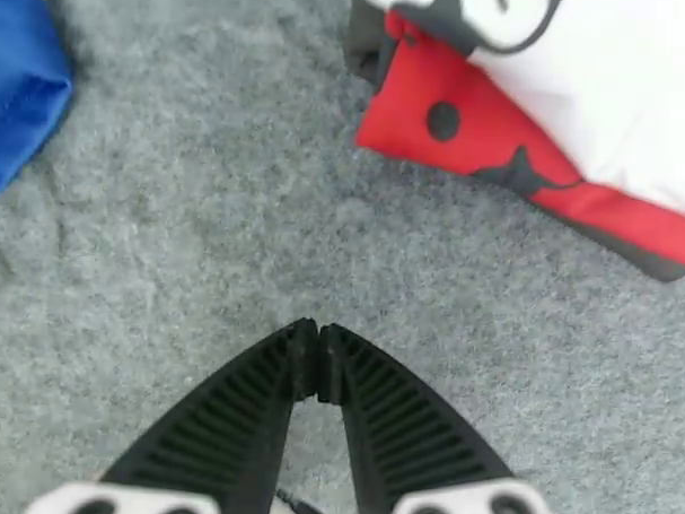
In three-dimensional space, how far apart are the spot at pixel (307,69) and the spot at pixel (414,38) in meters?
Answer:
I'd say 0.046 m.
In three-dimensional space, how far apart are the spot at pixel (661,33) and the spot at pixel (125,308) in meters?
Answer:
I'd say 0.183 m.
In three-dimensional space, how far apart are the spot at pixel (247,225) and the spot at pixel (515,9) in meters?
Answer:
I'd say 0.106 m.
Find how much deeper the spot at pixel (125,308) is than the spot at pixel (515,9) in this image. (Unit: meters)
Answer:
Estimated 0.074 m.
The spot at pixel (670,249) or the spot at pixel (414,38), which one's closer?
Answer:
It's the spot at pixel (414,38).
camera to the spot at pixel (247,225) distance pls
(Unit: meters)
Answer:
Roughly 0.178 m.
Tell me the distance between the camera and the spot at pixel (661,33). (Unit: meters)
Answer:
Depth: 0.116 m.
